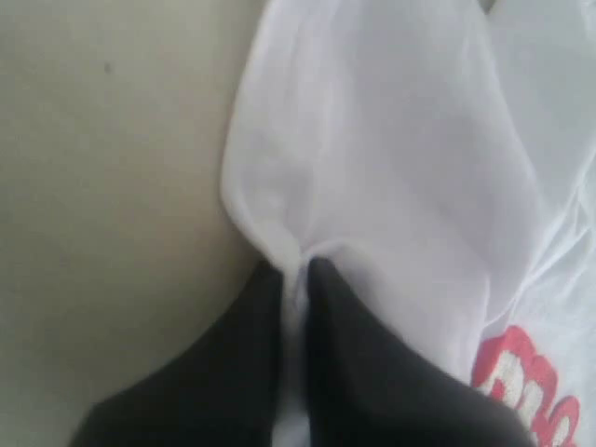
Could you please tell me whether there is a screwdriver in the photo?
No, there isn't.
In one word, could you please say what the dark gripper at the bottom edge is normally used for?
Grasping
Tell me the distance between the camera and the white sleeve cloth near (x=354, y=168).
The depth is 5.6 inches.
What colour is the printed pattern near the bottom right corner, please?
The printed pattern is red.
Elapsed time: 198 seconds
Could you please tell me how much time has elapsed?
198 seconds
